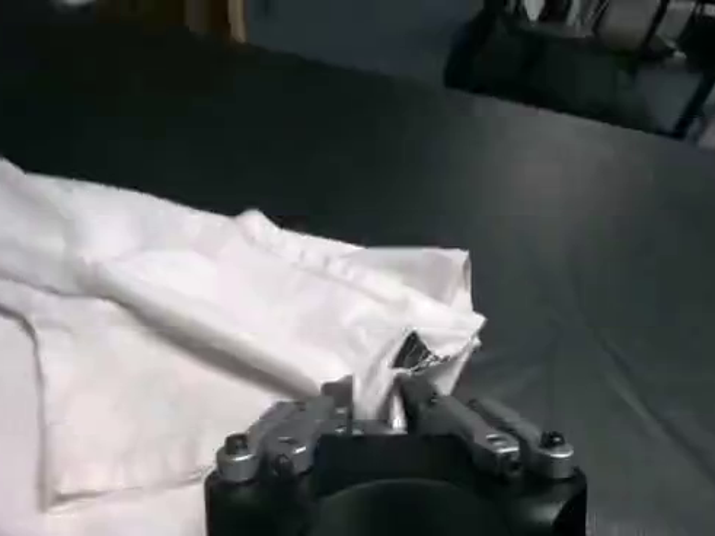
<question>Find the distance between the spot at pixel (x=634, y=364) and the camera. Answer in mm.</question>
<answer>about 285 mm</answer>
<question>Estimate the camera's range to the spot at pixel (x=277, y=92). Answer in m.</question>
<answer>about 0.519 m</answer>
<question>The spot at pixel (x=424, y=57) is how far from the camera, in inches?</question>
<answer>about 114.3 in</answer>
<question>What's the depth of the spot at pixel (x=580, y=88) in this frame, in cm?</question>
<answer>about 147.7 cm</answer>
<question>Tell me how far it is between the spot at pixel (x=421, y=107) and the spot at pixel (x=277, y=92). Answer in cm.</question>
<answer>about 15.8 cm</answer>
